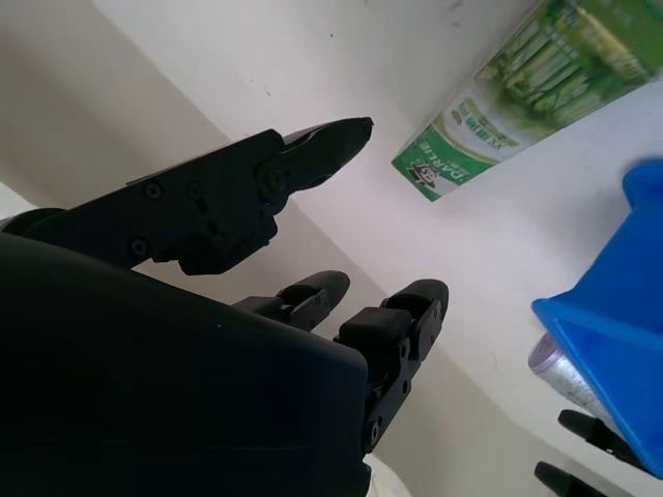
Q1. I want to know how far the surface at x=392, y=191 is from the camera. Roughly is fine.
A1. 33 centimetres.

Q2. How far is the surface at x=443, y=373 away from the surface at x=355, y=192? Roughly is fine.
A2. 68 centimetres.

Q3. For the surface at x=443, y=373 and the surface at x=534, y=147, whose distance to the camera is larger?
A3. The surface at x=443, y=373.

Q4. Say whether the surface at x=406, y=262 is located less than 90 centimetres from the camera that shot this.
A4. Yes.

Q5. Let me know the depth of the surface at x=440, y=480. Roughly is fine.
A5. 99 centimetres.

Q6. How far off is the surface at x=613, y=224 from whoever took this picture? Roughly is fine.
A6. 19 centimetres.

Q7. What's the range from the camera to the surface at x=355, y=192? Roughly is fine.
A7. 39 centimetres.

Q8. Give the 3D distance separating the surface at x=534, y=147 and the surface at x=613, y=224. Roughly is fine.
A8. 5 centimetres.

